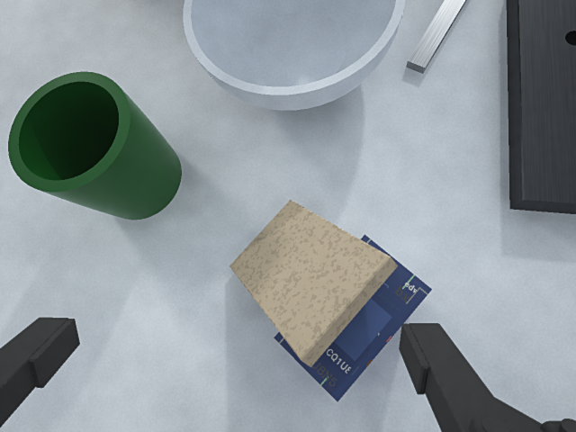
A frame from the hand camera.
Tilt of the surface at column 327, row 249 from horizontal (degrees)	41°
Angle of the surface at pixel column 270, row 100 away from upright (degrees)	5°
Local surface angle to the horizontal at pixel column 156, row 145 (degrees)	87°
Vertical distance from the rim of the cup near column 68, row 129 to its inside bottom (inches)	2 inches
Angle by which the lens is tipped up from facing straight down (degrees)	17°
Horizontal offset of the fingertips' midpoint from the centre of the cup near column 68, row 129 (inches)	4 inches
